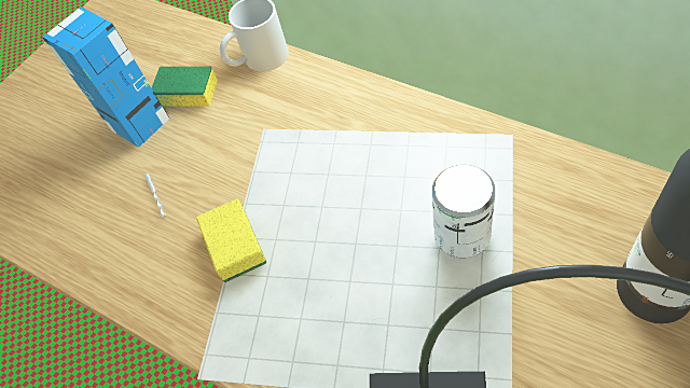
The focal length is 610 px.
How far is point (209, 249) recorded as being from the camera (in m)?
0.81

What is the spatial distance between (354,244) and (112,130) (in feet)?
1.48

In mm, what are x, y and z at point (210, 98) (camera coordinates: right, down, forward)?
(-214, -152, 1001)

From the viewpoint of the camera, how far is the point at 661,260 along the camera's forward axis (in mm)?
603

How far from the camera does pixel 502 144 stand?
871 mm

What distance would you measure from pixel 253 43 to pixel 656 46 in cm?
65.9

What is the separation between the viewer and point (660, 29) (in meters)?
0.98

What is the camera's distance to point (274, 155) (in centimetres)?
92.2

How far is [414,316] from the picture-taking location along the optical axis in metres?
0.75

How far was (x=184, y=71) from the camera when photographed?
1003 mm

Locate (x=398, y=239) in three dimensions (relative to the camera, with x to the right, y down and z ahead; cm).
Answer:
(7.1, 6.1, 81.2)

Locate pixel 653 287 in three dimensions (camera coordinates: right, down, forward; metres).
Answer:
(0.332, 0.100, 0.643)

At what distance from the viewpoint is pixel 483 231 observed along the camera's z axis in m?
0.73

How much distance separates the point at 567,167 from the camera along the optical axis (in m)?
0.84

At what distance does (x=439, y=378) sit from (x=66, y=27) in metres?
0.66
